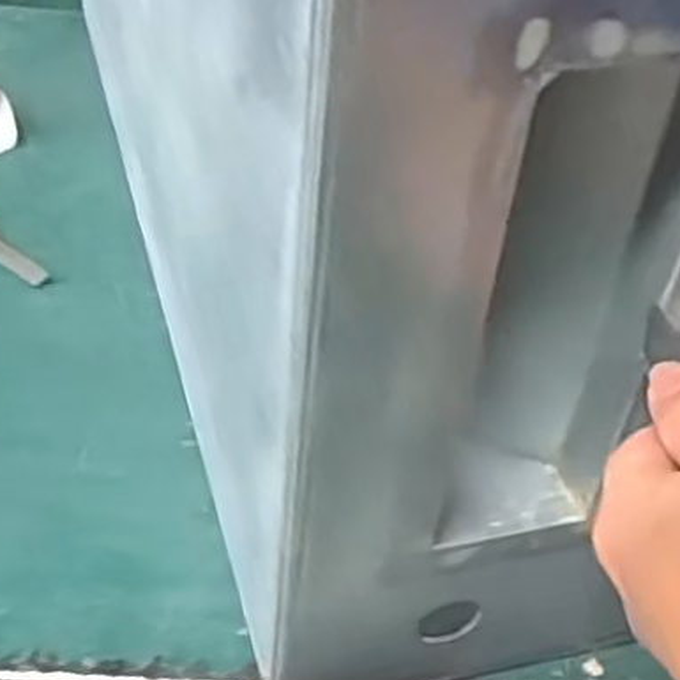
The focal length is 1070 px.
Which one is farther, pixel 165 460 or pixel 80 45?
pixel 80 45

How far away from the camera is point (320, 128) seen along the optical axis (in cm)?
20.9

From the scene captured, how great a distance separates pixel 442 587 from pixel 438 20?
0.603 feet

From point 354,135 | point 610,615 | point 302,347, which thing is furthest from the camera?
point 610,615

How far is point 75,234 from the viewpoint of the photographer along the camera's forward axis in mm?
548

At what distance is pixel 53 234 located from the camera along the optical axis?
54.4 centimetres

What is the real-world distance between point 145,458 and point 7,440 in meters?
0.058

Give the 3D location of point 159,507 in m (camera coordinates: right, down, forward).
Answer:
(-0.072, 0.067, 0.421)

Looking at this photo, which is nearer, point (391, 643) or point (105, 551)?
point (391, 643)

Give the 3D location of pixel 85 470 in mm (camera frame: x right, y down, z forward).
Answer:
(-103, 53, 432)

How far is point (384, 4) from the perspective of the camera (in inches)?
7.61

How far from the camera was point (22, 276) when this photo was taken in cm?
51.3

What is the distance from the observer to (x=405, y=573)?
312mm

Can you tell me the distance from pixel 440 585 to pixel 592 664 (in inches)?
3.58

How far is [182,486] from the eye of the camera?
42.7 cm

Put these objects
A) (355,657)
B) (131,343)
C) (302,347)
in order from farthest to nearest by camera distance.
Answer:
(131,343)
(355,657)
(302,347)

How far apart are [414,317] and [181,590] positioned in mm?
191

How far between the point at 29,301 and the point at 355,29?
13.56 inches

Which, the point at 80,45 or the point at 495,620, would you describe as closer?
the point at 495,620

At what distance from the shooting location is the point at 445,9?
7.77 inches

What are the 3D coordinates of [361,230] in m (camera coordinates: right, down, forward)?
(0.004, -0.023, 0.226)

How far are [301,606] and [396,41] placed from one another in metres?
0.173

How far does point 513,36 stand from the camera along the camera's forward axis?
20.4cm
